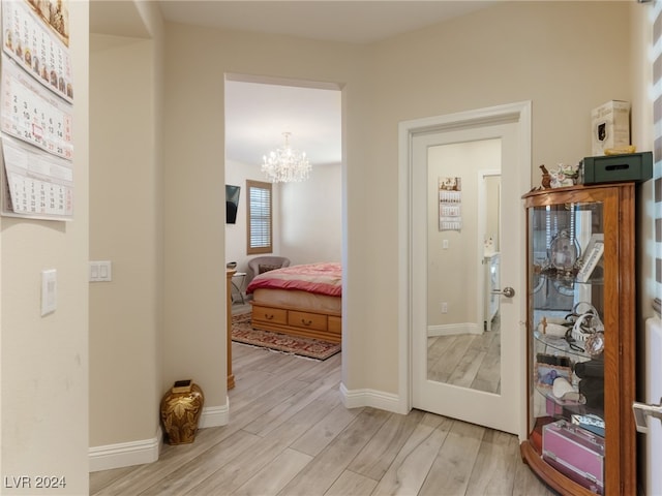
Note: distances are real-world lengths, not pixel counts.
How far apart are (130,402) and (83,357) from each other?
3.50ft

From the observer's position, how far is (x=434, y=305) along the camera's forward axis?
252 centimetres

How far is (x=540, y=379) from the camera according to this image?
1950 millimetres

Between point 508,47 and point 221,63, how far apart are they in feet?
6.19

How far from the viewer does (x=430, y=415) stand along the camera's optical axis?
250cm

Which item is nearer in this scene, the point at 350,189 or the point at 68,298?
the point at 68,298

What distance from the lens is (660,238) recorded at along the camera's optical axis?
135 cm

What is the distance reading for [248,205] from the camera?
720 cm

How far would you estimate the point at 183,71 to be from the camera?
229 centimetres

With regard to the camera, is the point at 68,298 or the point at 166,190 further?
the point at 166,190

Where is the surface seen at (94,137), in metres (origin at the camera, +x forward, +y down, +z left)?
(1.91, -0.62, 1.32)

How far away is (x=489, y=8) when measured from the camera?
2191mm

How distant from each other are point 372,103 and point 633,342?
213 centimetres

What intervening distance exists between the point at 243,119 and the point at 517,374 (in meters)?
4.15

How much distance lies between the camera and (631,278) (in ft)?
4.91

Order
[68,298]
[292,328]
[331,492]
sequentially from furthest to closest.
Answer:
1. [292,328]
2. [331,492]
3. [68,298]

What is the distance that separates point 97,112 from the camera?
6.29 ft

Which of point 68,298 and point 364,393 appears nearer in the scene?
point 68,298

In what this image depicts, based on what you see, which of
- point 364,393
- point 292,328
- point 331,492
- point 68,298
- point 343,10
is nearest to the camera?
point 68,298

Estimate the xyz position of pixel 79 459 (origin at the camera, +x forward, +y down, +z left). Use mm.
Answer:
(1110, 688, 819)

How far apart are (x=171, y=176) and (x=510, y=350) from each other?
8.26 ft

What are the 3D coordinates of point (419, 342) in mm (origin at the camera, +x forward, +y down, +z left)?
(2537, 703, -657)

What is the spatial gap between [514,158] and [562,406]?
147 cm
